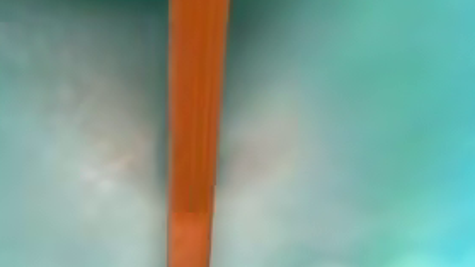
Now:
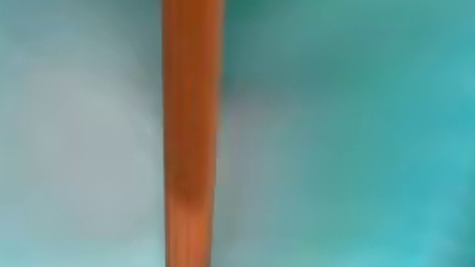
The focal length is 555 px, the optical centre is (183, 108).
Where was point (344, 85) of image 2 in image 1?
out of view
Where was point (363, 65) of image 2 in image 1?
out of view
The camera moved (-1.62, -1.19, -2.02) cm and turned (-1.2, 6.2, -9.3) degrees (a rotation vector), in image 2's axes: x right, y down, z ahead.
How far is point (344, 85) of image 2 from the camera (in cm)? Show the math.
Match in image 1: out of view, so can't triangulate
Estimated depth ≈ 10.9 cm
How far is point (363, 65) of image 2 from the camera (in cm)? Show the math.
Match in image 1: out of view, so can't triangulate
Estimated depth ≈ 10.7 cm
